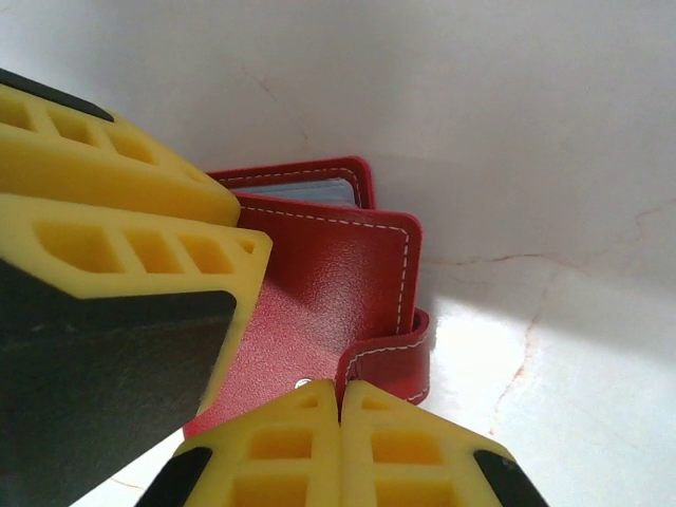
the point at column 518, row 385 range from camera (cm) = 12.0
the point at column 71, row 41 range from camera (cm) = 12.7
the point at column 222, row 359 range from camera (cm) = 7.7
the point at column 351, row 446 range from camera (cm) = 6.4
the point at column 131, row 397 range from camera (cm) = 6.4
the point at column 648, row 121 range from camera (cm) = 9.1
